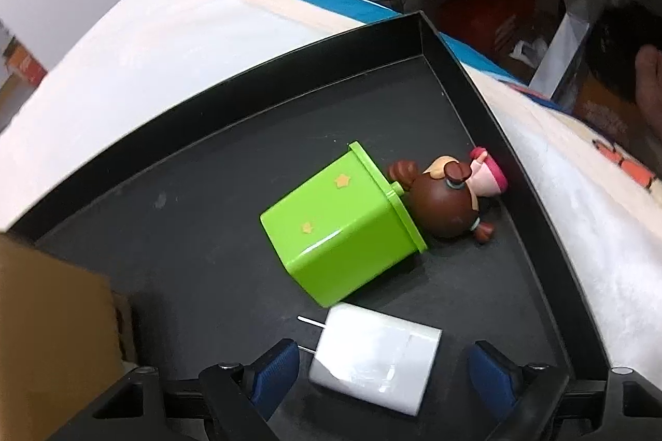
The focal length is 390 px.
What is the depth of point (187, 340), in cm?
17.7
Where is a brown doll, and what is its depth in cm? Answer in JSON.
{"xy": [452, 199], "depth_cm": 15.0}
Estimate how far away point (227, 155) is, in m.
0.209
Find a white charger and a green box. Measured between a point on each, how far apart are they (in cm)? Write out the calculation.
White charger: at (376, 359), depth ~ 14.4 cm
Green box: at (342, 227), depth ~ 13.5 cm
Offset in the image plane ~ 5.1 cm
Depth offset = 14.4 - 13.5 = 0.9 cm
Total distance = sqrt(offset in the image plane**2 + depth offset**2) = sqrt(5.1**2 + 0.9**2) = 5.2 cm
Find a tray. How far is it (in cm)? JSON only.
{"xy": [192, 201], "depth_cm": 20.3}
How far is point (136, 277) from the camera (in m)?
0.194
